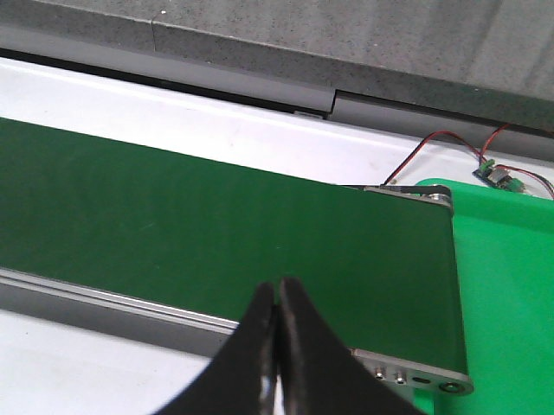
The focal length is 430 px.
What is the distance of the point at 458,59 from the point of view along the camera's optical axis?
50.7 centimetres

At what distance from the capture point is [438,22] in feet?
1.87

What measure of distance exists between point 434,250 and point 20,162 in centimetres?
35.2

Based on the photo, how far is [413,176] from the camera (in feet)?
1.64

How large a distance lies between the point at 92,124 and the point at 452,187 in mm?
413

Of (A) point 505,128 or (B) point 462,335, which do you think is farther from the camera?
(A) point 505,128

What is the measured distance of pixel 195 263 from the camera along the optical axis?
0.32m

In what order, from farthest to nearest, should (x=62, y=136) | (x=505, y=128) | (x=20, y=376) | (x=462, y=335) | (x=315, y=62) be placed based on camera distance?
1. (x=505, y=128)
2. (x=315, y=62)
3. (x=62, y=136)
4. (x=20, y=376)
5. (x=462, y=335)

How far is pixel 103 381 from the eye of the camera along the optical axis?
12.67 inches

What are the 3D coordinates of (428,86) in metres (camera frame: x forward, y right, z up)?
(0.482, 0.174, 0.124)

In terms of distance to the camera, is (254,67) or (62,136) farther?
(254,67)

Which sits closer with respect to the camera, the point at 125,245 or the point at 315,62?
the point at 125,245

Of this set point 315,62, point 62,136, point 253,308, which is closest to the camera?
point 253,308

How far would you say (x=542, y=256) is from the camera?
0.43m

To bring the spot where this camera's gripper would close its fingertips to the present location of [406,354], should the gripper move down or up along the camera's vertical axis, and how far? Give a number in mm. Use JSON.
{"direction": "down", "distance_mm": 71}

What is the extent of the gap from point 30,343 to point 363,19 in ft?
1.67

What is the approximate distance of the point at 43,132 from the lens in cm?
39.2

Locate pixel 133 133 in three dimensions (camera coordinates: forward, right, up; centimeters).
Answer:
(50.5, -16.6, 7.6)

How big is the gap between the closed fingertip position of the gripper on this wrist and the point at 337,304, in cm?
19.6

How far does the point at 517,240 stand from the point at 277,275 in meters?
0.28

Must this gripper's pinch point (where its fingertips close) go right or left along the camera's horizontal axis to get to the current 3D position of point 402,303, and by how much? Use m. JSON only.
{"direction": "right", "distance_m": 0.089}

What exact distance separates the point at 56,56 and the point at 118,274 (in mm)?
396

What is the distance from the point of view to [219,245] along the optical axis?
32.8cm

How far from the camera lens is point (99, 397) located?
0.31 meters

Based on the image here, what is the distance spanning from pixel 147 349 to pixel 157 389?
1.26 inches

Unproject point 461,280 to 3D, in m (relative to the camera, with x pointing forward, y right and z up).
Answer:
(0.404, 0.177, -0.078)

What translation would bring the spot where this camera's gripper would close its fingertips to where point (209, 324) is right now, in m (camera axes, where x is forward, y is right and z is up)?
(0.175, -0.047, -0.055)
